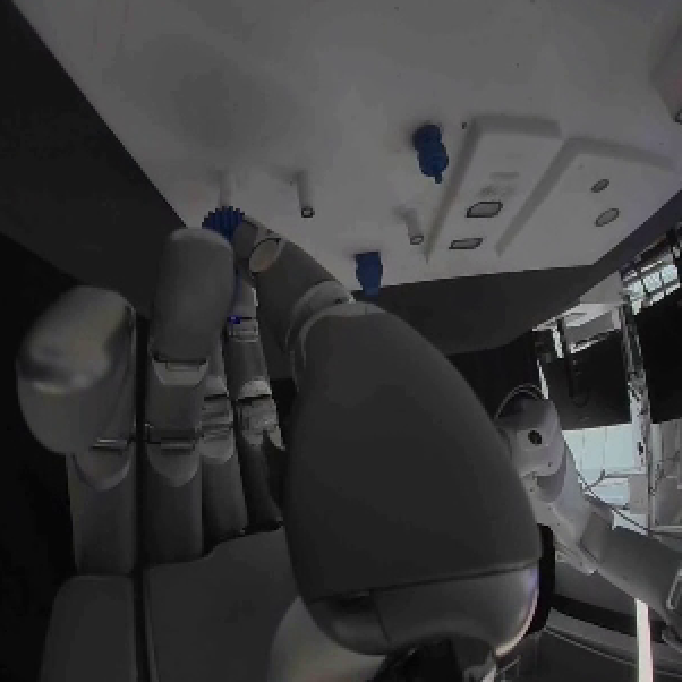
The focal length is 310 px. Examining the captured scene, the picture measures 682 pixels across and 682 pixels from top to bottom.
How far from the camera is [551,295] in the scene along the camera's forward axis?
15.04 inches

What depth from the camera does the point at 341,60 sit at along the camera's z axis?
0.095 meters

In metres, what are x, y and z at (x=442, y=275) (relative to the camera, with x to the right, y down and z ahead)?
(0.097, -0.050, 0.281)

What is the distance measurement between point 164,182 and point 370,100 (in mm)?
102

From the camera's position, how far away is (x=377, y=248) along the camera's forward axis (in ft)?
0.736

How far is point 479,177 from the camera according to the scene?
5.92 inches

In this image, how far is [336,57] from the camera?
94 mm

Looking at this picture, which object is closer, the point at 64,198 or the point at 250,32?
the point at 250,32

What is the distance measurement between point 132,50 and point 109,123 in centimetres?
3.2

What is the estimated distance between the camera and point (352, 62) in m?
0.097

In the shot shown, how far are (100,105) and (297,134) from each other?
0.276 ft

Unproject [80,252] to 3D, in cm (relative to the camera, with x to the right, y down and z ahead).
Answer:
(-17.6, -5.1, 15.6)

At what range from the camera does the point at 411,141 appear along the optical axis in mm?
136

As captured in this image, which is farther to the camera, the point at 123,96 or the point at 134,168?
the point at 134,168

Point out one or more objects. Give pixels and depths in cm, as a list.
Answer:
- board [329, 60]: 9.4 cm

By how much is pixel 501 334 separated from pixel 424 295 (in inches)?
12.41

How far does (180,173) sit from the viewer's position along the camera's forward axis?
0.410 ft
